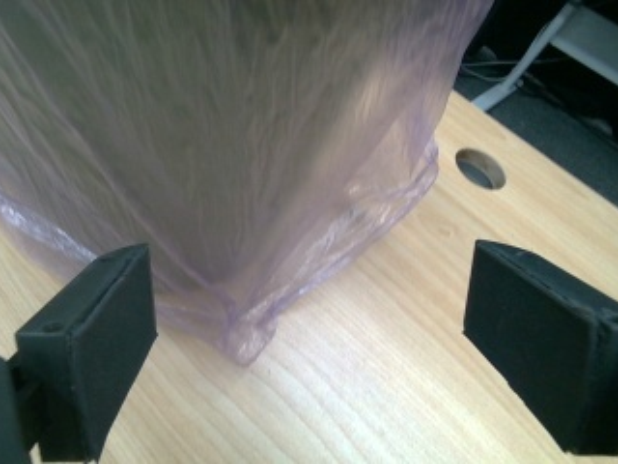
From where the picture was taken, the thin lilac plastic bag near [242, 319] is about 0.237 m away.
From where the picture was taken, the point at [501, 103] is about 1.792 m away.
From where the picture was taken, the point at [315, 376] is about 0.234 m away.
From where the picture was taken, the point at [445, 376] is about 0.261 m away.
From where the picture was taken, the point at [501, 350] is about 0.088 m away.
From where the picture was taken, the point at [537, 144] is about 1.703 m away.
